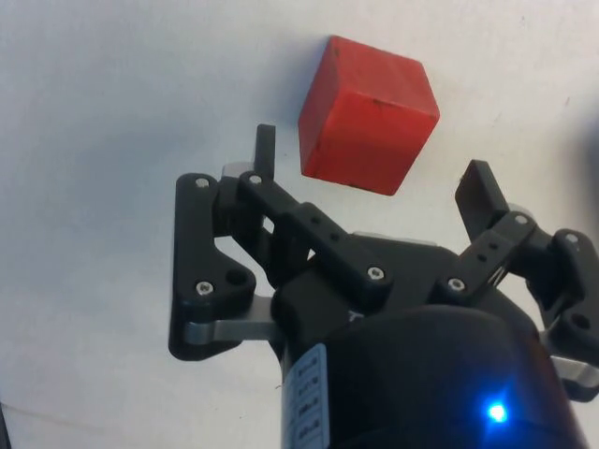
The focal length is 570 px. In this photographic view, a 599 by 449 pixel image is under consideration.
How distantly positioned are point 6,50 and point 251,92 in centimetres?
11.7

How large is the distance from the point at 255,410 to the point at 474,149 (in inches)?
12.44

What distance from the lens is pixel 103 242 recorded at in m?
0.362

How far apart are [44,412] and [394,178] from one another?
399 millimetres

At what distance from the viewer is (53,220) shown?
34.7 cm

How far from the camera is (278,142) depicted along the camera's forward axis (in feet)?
1.034

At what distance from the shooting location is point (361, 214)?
1.167 ft

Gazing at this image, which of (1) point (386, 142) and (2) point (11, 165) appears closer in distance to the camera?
(1) point (386, 142)

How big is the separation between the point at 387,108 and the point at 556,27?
0.337 ft

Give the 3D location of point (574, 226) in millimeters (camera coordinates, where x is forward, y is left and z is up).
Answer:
(372, -177, 5)

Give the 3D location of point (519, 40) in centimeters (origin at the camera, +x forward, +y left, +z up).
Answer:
(28.1, -10.7, 9.5)

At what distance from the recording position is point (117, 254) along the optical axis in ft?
1.213

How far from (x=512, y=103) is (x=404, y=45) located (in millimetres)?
71

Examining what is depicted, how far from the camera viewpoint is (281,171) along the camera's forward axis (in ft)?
1.079

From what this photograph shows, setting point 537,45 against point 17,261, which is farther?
point 17,261

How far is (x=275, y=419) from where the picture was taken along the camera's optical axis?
0.532m

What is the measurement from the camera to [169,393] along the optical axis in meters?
0.491

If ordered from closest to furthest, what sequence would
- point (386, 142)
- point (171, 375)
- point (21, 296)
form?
point (386, 142), point (21, 296), point (171, 375)

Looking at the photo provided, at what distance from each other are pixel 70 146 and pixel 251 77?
10.7 cm

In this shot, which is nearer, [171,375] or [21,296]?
[21,296]

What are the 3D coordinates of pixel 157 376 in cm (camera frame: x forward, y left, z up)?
(47.1, 11.9, -11.7)

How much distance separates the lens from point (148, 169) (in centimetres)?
32.4

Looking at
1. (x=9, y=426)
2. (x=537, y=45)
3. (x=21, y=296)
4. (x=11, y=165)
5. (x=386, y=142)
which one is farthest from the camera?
(x=9, y=426)
